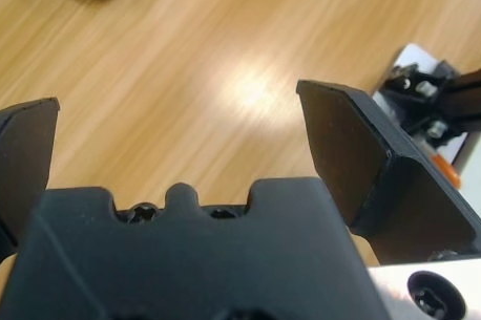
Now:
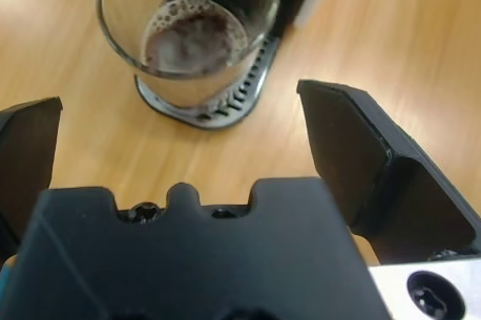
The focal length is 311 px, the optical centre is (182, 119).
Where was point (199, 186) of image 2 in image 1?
[75, 29]
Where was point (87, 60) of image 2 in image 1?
out of view
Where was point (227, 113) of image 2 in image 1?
out of view
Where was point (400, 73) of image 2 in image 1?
out of view
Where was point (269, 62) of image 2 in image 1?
out of view
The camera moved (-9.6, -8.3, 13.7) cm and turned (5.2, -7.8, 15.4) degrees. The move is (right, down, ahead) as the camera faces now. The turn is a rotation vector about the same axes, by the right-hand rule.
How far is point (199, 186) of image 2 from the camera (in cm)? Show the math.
Match in image 1: (75, 29)
Lens distortion: small
Corrected for the turn = (75, 29) rotated by (-5.2, 7.8, -15.4) degrees = (106, 86)
Disparity in y = 86 − 186 = -100 px
Pixels from centre = 86 − 119 = -33 px
Depth = (focal length × move down − pixels from centre × move ahead) ÷ disparity = (311 × (-8.3) − (-33) × 13.7) ÷ (-100) = (-2581.3 − (-452.1)) ÷ (-100) = -2129.2 ÷ (-100) = 21.3 cm
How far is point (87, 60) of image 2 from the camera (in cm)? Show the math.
Match in image 1: out of view, so can't triangulate
Depth by eye ≈ 23.8 cm
